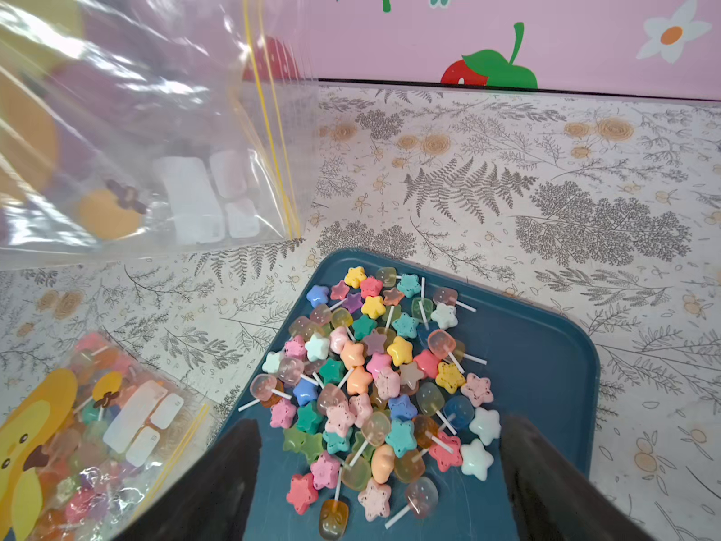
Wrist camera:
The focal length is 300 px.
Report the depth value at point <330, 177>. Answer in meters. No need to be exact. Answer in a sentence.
From where the picture was taken, point <330, 177> is about 0.43 m away.
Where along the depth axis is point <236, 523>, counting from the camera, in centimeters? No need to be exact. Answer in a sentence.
The camera sees point <236, 523> at a depth of 9 cm.
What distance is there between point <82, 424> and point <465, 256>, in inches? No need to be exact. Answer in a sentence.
The estimated distance from point <465, 256> to point <82, 424> is 16 in.
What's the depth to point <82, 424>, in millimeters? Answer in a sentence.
From the lens, point <82, 424> is about 308 mm away.
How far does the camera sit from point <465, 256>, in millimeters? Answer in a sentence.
The z-distance from the camera to point <465, 256> is 319 mm.
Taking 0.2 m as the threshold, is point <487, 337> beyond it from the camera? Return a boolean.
true
